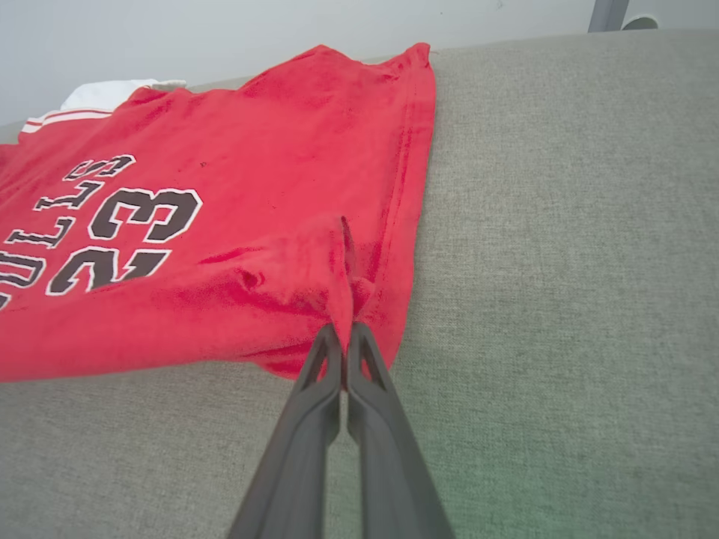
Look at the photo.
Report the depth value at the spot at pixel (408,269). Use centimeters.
Around 18.5 cm

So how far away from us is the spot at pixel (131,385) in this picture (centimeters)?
Around 18.8 cm

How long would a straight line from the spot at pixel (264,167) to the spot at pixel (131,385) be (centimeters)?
Around 15.7 cm

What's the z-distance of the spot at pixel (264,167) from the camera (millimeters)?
Around 251 mm

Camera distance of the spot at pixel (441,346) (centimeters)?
Around 16.9 cm

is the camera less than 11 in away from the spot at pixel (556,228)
Yes

